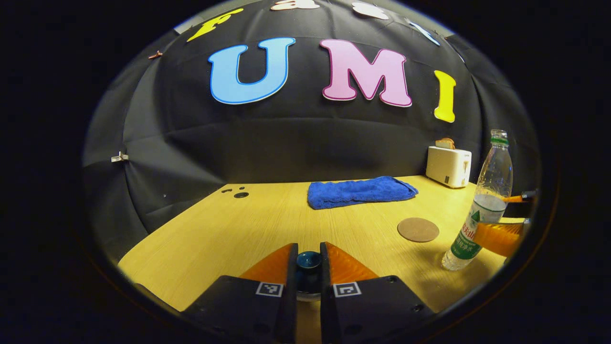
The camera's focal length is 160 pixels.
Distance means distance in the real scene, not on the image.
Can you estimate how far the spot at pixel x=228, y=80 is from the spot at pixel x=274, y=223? About 21.2 inches, straight-line.
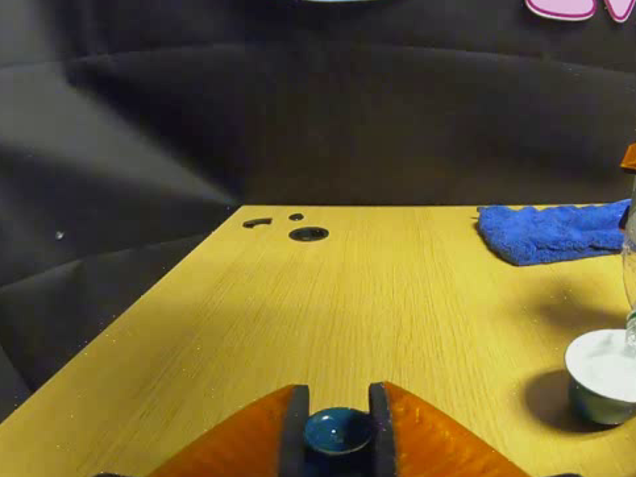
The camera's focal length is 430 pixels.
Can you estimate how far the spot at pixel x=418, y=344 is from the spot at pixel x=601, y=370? About 6.0 inches, straight-line.
